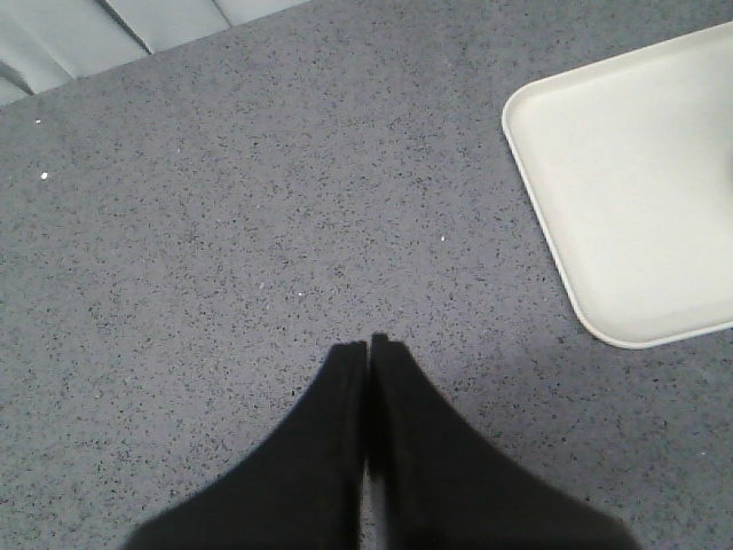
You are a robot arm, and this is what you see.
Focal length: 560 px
From where this photo was taken, how far away is the spot at pixel (x=502, y=457)?
approximately 7.6 cm

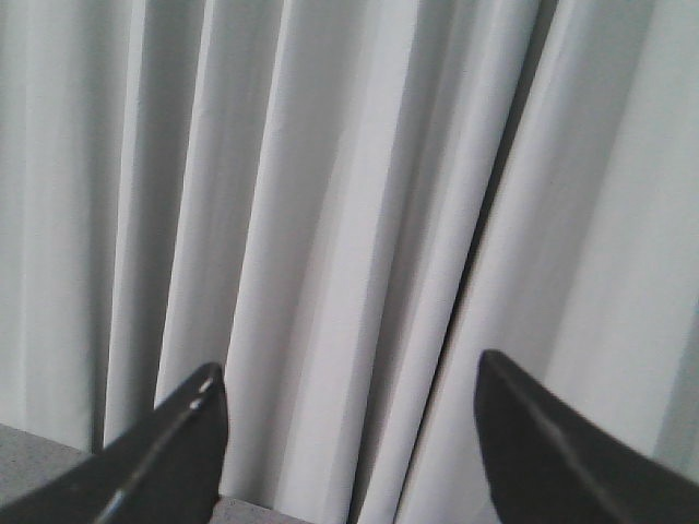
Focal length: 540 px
From where this photo was taken, how far away is the spot at pixel (x=40, y=175)?
approximately 65.9 cm

